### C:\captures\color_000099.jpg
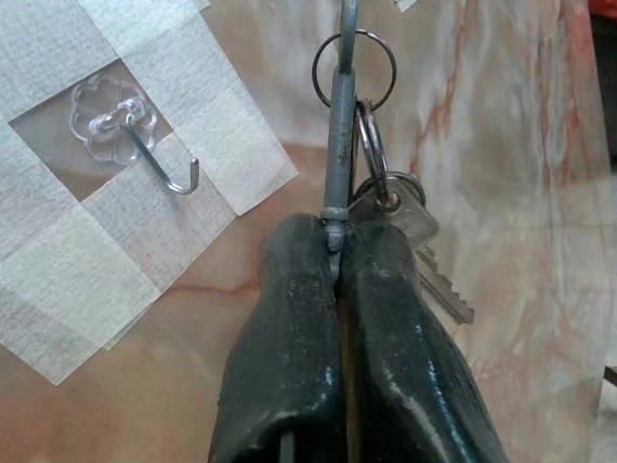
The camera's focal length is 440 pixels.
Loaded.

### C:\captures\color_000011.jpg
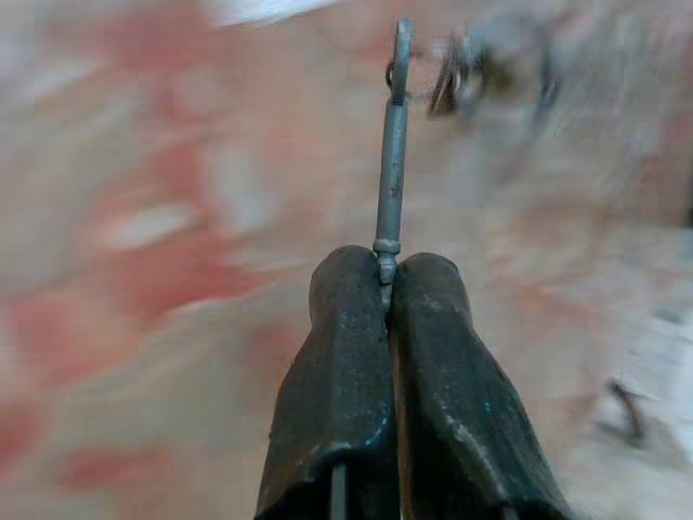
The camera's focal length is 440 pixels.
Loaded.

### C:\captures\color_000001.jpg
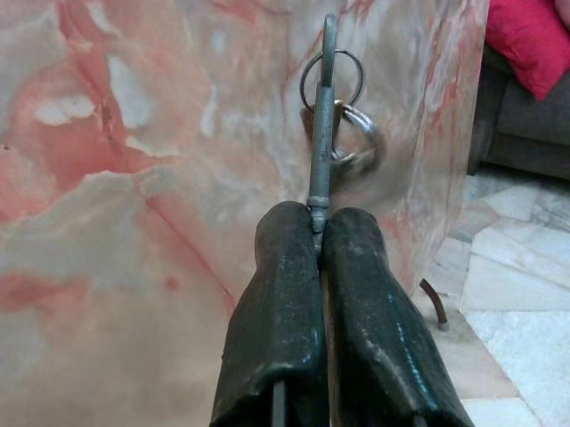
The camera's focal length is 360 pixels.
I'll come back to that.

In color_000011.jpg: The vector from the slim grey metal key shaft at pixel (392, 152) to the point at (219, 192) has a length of 6.9 cm.
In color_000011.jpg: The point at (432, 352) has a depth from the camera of 6.4 cm.
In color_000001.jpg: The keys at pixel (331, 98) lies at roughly 10.9 cm from the camera.
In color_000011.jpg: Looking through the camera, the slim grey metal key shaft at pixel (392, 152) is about 9.8 cm away.
